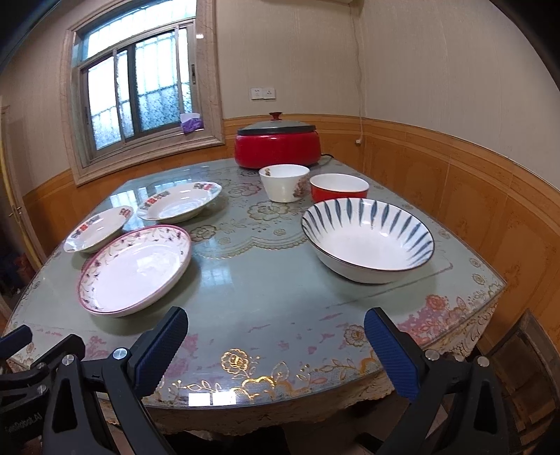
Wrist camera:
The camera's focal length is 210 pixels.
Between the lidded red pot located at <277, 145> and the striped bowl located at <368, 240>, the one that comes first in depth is the striped bowl.
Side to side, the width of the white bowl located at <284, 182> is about 89 millimeters.
